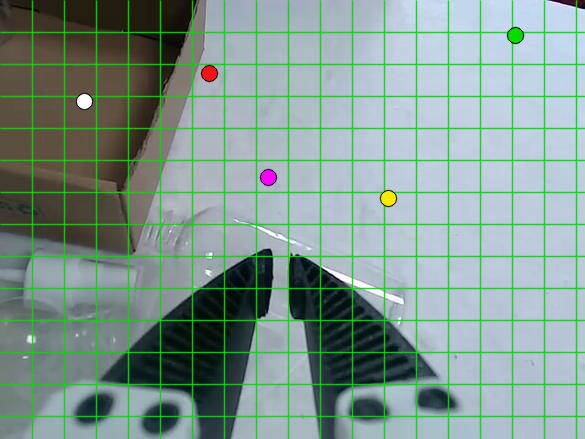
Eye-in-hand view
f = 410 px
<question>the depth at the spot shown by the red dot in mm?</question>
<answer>approx. 262 millimetres</answer>
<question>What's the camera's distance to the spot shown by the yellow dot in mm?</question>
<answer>approx. 241 millimetres</answer>
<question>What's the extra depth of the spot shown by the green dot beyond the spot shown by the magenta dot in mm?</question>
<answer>approx. 144 millimetres</answer>
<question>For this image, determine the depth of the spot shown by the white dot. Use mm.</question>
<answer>approx. 228 millimetres</answer>
